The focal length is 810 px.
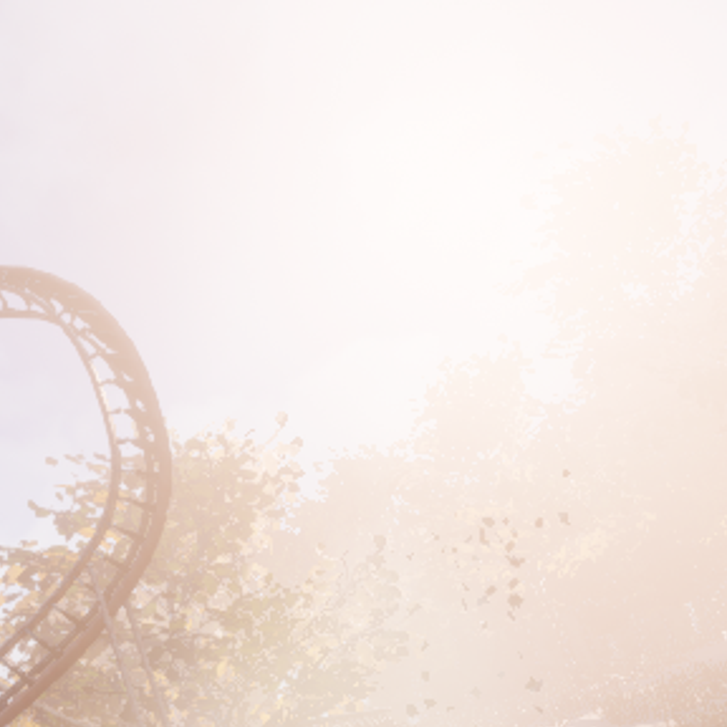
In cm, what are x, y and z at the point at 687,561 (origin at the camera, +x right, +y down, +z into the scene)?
(2446, 1510, 5855)

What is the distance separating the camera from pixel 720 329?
193ft

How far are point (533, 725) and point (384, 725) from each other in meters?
18.3

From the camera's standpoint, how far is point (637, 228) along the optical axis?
219ft

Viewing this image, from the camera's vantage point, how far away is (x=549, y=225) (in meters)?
66.2

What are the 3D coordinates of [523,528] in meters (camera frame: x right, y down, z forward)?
(11.02, 11.56, 54.00)

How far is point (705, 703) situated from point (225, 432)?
94.9 ft

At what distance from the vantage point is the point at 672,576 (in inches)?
2328

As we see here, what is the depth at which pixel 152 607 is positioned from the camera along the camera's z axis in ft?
100.0

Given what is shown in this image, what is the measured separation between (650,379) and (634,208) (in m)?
13.0

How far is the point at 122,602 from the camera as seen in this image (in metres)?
20.0

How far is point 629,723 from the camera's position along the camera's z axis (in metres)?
41.9

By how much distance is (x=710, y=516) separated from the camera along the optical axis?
5991cm

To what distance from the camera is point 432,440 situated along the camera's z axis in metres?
60.3

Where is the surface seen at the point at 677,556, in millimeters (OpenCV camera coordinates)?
(25593, 15907, 63335)

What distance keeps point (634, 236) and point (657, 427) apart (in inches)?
704
